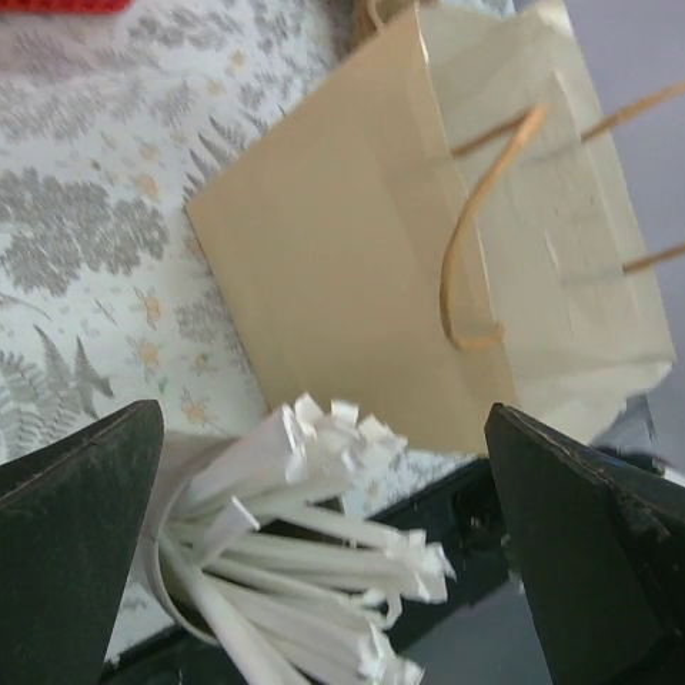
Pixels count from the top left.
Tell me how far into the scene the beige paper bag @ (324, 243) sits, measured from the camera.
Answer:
About 327 mm
